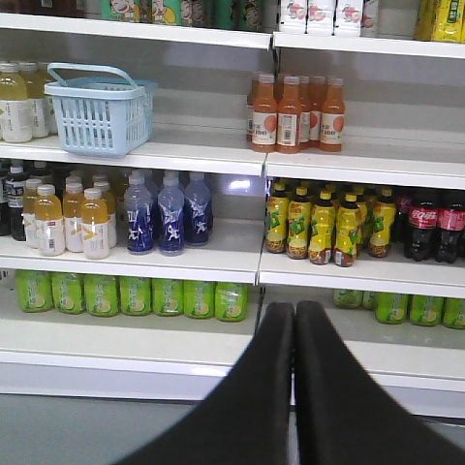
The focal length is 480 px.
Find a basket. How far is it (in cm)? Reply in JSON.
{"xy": [94, 120], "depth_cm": 108.5}
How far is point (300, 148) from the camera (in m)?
1.279
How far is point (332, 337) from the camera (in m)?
0.099
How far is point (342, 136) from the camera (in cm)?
134.6
